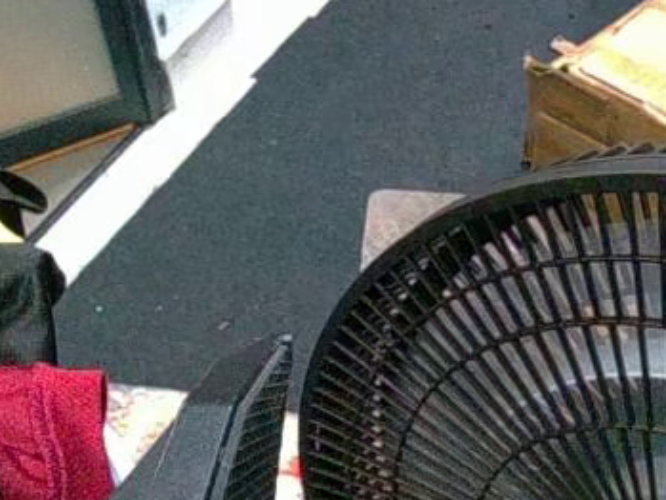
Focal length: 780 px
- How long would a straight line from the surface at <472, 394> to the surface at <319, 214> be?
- around 76.0cm
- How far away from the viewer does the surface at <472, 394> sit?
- around 27.6cm
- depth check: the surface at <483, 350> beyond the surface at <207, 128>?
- no
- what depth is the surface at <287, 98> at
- around 117.3cm
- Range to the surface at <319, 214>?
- around 102.6cm
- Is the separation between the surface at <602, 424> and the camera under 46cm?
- yes
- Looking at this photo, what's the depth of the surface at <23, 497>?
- around 23.1cm
